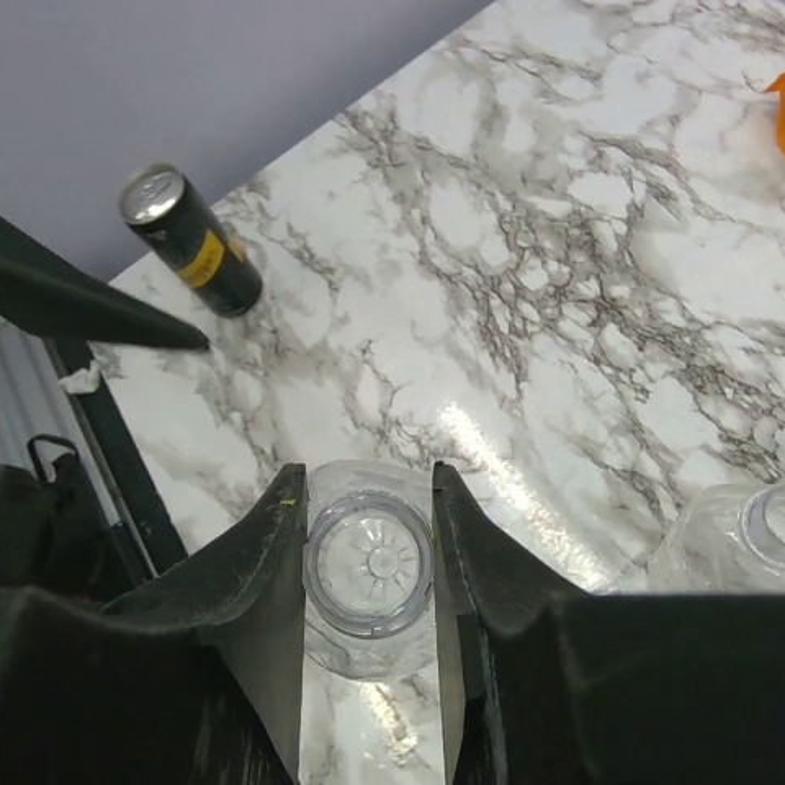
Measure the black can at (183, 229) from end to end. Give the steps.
Actual size ≈ 14.8 cm
Edges: (132, 178), (256, 301)
Apparent size = √((256 - 132)² + (301 - 178)²) = 175 px
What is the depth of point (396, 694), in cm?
43.3
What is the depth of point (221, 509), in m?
0.520
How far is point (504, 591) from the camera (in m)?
0.077
